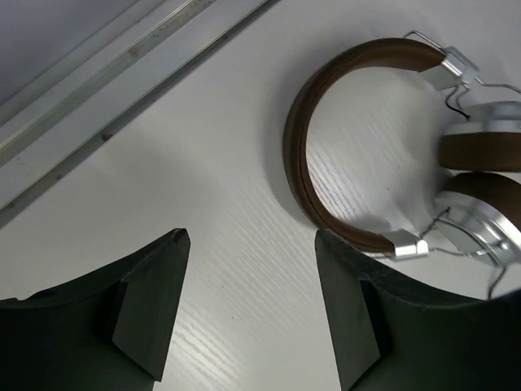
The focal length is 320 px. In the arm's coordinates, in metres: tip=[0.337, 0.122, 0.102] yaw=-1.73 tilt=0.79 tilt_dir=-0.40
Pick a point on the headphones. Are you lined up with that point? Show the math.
Headphones: pixel (478, 204)
Going straight down, the gripper lands at: (227, 207)
Gap right in the image ≈ 0.168 m
Gap up in the image ≈ 0.003 m
Image right, in the arm's axes = (cos(yaw), sin(yaw)) = (cos(-1.73), sin(-1.73)) = (-0.159, -0.987)
Image up, in the arm's axes = (-sin(yaw), cos(yaw)) = (0.987, -0.159)
Move = gap right * image right + gap up * image up = 0.168 * (-0.159, -0.987) + 0.003 * (0.987, -0.159) = (-0.024, -0.166) m
Goal = tip + move = (0.337, 0.122) + (-0.024, -0.166) = (0.313, -0.044) m
Length of the move = sqrt((-0.024)^2 + (-0.166)^2) = 0.168 m
Lined up (within 0.02 m)? 0.168 >= 0.02, so no
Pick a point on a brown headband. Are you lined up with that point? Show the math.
Brown headband: pixel (400, 53)
Going straight down, the gripper lands at: (227, 207)
Gap right in the image ≈ 0.113 m
Gap up in the image ≈ 0.103 m
Image right, in the arm's axes = (cos(yaw), sin(yaw)) = (cos(-1.73), sin(-1.73)) = (-0.159, -0.987)
Image up, in the arm's axes = (-sin(yaw), cos(yaw)) = (0.987, -0.159)
Move = gap right * image right + gap up * image up = 0.113 * (-0.159, -0.987) + 0.103 * (0.987, -0.159) = (0.084, -0.128) m
Goal = tip + move = (0.337, 0.122) + (0.084, -0.128) = (0.421, -0.006) m
Length of the move = sqrt(0.084^2 + (-0.128)^2) = 0.153 m
Lined up (within 0.02 m)? 0.153 >= 0.02, so no
